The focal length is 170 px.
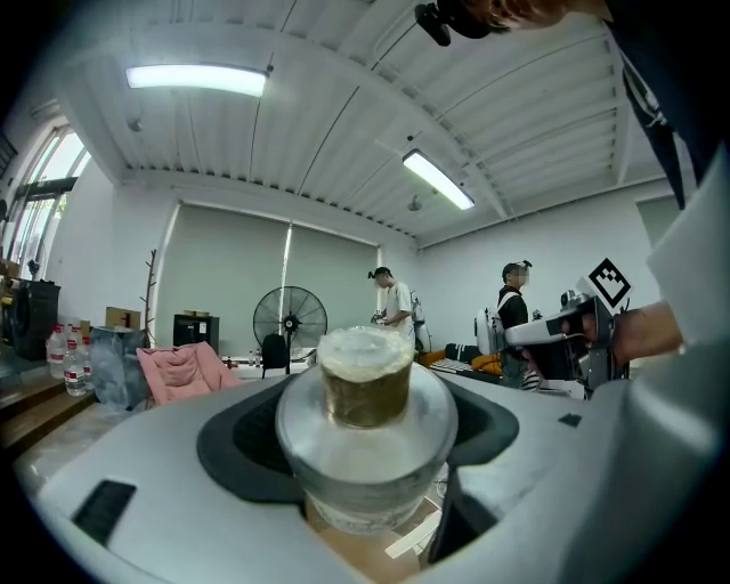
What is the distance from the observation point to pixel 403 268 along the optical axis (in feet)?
12.024

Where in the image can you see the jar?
[366,392]

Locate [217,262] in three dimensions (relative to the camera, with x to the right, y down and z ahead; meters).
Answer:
(-2.072, -0.413, 1.967)

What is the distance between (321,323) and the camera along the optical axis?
1884 millimetres

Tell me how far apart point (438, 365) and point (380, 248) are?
99.73 inches

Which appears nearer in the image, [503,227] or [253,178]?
[253,178]

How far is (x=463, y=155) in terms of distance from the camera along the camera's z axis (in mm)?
1411

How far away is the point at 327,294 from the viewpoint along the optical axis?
9.414 feet

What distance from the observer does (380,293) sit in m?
3.432

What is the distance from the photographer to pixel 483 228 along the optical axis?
9.268 ft

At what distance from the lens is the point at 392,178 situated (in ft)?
6.813

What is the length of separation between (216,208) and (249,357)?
2.237 metres

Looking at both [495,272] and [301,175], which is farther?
[495,272]

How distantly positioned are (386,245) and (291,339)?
2.578 metres

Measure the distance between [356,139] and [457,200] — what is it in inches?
55.33

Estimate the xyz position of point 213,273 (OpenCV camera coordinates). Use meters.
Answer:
(-2.095, -0.265, 1.933)

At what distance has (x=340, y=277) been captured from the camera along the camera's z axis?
9.966 ft

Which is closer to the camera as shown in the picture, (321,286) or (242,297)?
(242,297)
